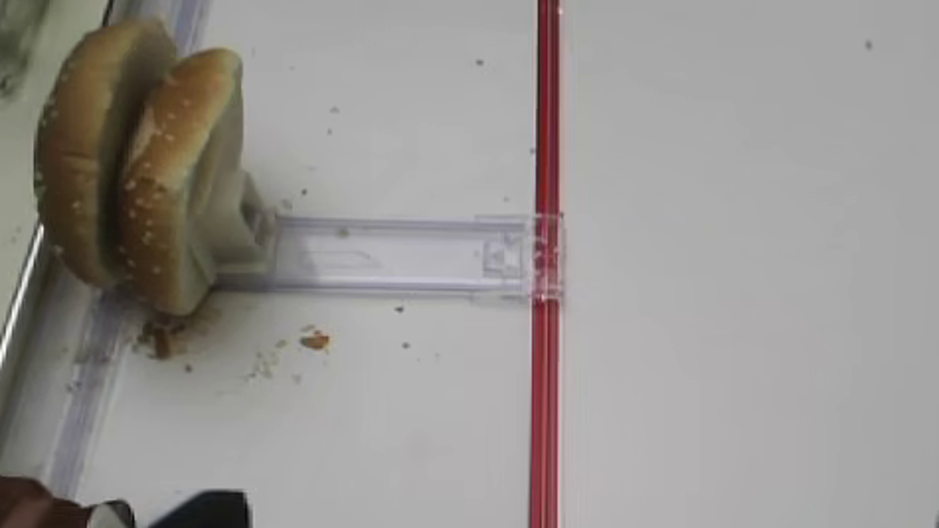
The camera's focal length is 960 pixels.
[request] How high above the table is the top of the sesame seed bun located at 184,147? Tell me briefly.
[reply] Its top is 0.086m up.
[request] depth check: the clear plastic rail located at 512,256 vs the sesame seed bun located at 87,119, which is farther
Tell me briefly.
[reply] The clear plastic rail is farther.
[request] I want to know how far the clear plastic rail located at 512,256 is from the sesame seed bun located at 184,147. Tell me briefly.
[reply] About 0.132m.
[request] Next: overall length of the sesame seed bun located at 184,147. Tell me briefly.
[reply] It comes to about 0.088m.
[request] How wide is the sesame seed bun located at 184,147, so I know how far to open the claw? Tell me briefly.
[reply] About 0.031m.
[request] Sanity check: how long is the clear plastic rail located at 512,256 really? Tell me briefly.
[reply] 0.114m.
